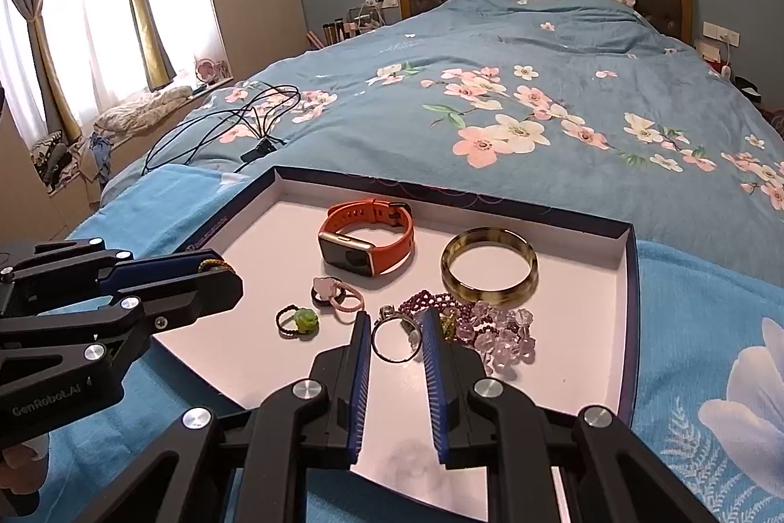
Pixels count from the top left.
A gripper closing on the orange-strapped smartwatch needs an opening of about 6.3 centimetres.
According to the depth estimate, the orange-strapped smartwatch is 22.5 centimetres from the camera.
